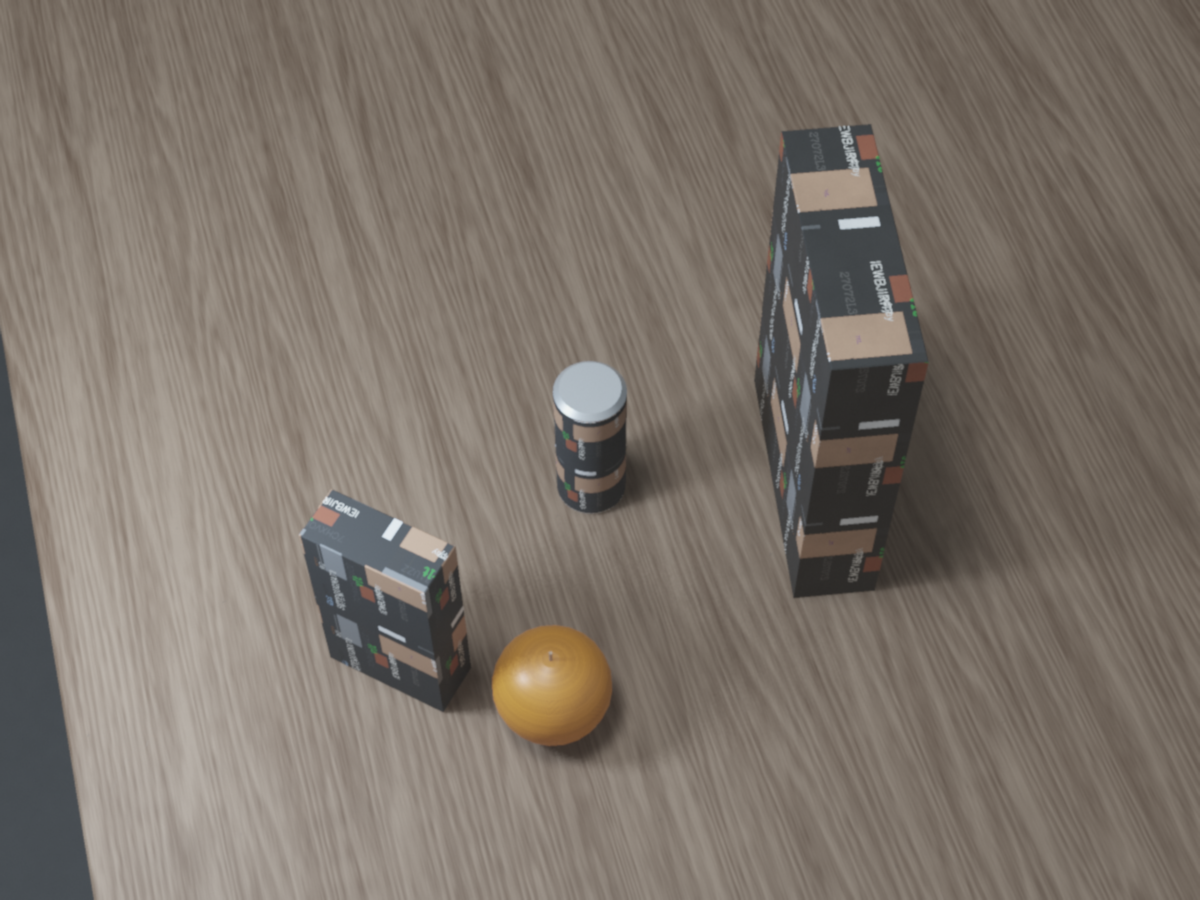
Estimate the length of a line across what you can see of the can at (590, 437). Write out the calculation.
True size ≈ 5.1 cm
Opposite edges: (555, 437), (625, 437)
Apparent size = 625 - 555 = 70 px
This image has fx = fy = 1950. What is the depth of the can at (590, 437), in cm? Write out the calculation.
Depth = focal length · true size / apparent size = 1950 · 5.1 / 70 = 142.1 cm
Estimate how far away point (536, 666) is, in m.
1.337
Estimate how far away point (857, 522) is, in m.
1.368
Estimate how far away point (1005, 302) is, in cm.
160.4
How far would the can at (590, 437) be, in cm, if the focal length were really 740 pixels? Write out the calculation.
Depth = focal length · true size / apparent size = 740 · 5.1 / 70 = 53.9 cm
